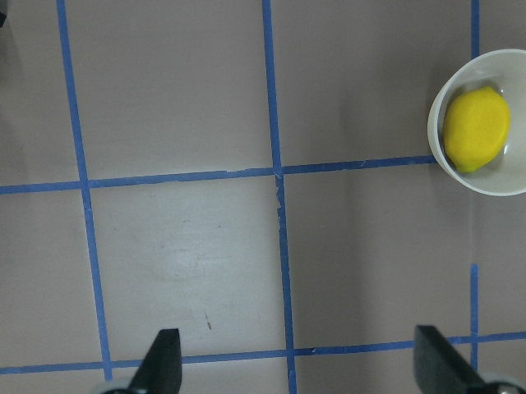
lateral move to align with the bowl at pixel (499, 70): 244 mm right
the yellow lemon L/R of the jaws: Right
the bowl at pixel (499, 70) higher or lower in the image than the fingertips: Higher
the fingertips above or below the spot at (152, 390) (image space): Above
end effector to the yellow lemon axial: 261 mm
